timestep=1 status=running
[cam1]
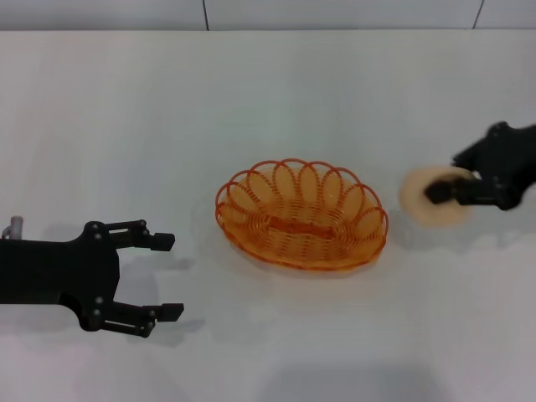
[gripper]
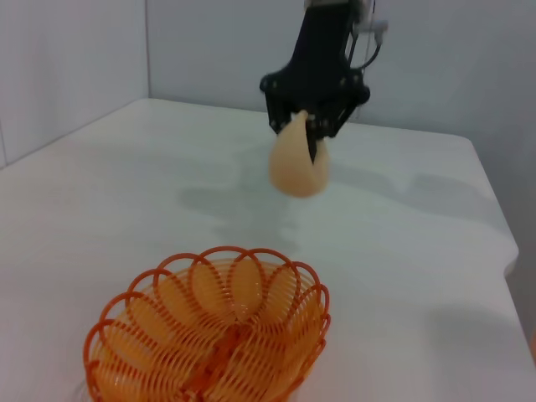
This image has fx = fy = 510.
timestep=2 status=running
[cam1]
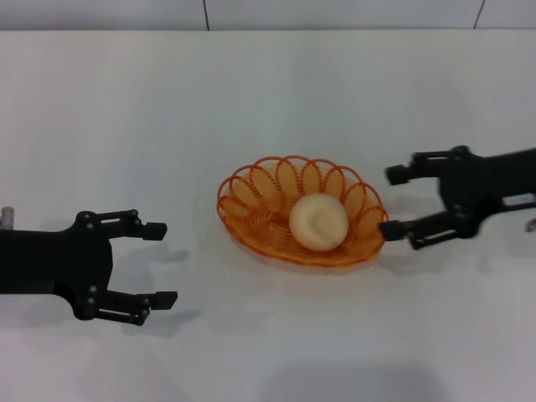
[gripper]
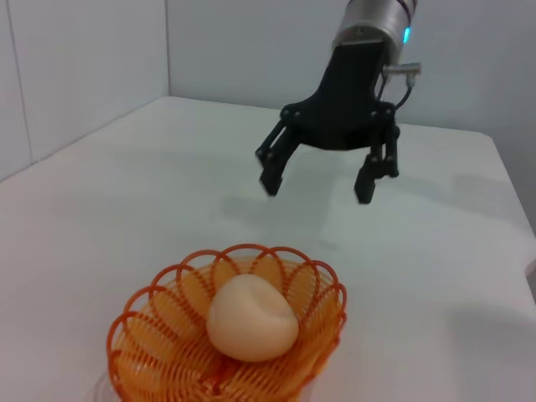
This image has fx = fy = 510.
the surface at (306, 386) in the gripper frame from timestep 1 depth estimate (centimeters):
34.2
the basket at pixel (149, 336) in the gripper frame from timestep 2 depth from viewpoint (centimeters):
33.3
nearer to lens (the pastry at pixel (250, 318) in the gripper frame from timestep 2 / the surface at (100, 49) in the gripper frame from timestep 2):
pastry at pixel (250, 318) in the gripper frame from timestep 2
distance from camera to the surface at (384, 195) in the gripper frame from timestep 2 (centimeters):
62.9
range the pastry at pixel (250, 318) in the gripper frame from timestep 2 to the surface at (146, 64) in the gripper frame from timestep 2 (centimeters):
64.6
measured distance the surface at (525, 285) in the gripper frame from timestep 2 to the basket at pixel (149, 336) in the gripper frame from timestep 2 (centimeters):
34.2
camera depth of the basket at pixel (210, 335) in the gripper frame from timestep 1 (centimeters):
36.0
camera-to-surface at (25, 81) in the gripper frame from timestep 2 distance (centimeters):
60.7
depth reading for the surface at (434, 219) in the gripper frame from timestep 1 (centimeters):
58.0
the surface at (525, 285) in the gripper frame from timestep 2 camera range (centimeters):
47.0
